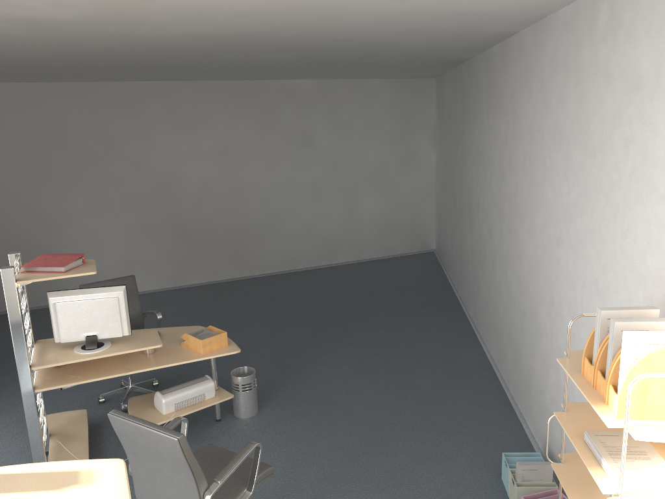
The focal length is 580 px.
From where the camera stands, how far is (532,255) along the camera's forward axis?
4233mm

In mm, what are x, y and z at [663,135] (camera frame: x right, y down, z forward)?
(1335, -460, 2324)

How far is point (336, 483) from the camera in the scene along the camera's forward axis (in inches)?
153

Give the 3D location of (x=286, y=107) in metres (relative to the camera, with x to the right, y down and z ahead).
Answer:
(-0.71, -2.17, 8.79)

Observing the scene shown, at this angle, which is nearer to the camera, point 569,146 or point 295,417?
point 569,146

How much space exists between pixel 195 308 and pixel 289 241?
213 cm

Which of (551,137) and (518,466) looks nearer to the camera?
(518,466)

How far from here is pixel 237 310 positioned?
24.6ft

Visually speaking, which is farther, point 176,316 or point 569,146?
point 176,316

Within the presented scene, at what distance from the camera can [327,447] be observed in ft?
14.1

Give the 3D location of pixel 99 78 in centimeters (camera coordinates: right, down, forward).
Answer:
(-290, -213, 716)

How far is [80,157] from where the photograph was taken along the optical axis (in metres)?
7.77

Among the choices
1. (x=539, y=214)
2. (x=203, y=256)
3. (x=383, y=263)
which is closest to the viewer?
(x=539, y=214)

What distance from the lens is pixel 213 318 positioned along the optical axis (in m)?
7.26

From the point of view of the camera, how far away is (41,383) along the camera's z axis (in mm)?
3879

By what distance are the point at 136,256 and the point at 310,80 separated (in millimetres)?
3729

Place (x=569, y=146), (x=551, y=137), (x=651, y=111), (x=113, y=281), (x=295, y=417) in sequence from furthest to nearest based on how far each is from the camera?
1. (x=113, y=281)
2. (x=295, y=417)
3. (x=551, y=137)
4. (x=569, y=146)
5. (x=651, y=111)

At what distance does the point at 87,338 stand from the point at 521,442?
3.23m

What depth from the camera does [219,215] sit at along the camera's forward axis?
8695 mm

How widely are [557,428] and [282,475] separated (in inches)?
73.5

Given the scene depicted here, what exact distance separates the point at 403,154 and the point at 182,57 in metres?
5.18

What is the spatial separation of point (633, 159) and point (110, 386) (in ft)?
15.8

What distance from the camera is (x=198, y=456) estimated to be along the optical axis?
10.8 ft
